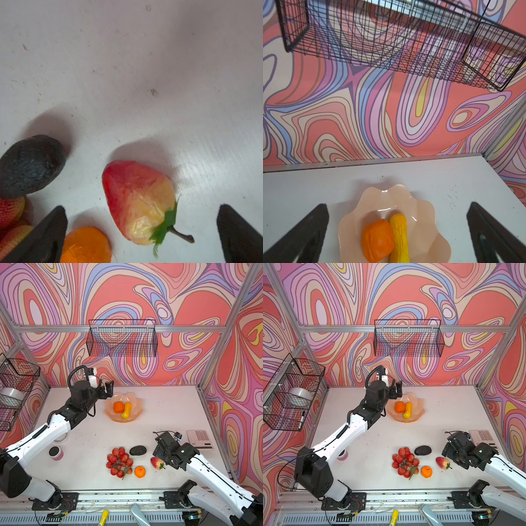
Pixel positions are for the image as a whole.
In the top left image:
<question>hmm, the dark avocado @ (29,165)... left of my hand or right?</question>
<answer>Left</answer>
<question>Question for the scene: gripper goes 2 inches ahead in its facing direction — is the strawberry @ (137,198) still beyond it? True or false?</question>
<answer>False</answer>
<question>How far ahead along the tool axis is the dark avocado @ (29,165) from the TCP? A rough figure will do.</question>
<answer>0.06 meters</answer>
